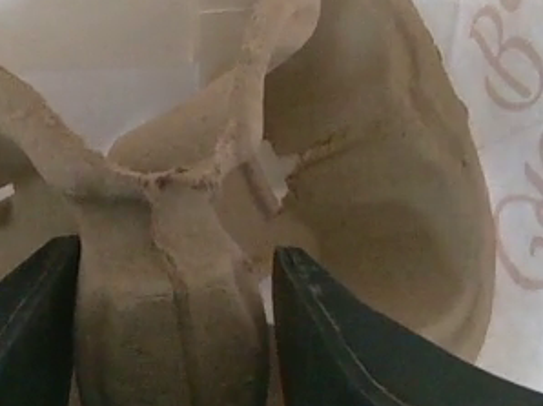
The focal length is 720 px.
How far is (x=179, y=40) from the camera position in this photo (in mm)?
198

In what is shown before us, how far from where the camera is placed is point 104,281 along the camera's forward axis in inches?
4.46

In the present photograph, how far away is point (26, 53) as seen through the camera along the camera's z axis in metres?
0.188

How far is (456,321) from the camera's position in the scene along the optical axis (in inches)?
6.83

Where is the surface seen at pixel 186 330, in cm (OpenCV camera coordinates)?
(-1.4, 2.0, 11.3)

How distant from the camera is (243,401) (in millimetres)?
120

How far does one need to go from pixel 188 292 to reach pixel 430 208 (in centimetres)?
7.4

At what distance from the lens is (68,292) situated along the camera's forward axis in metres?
0.112

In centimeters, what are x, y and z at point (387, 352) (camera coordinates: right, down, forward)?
(1.3, 1.7, 8.5)

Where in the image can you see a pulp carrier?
(368,88)

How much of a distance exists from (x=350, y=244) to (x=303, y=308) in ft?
0.241

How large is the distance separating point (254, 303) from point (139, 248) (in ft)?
0.072

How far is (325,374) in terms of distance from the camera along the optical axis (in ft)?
0.253

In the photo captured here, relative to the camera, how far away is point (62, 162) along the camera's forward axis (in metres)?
0.114

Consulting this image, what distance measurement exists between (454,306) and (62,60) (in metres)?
0.120
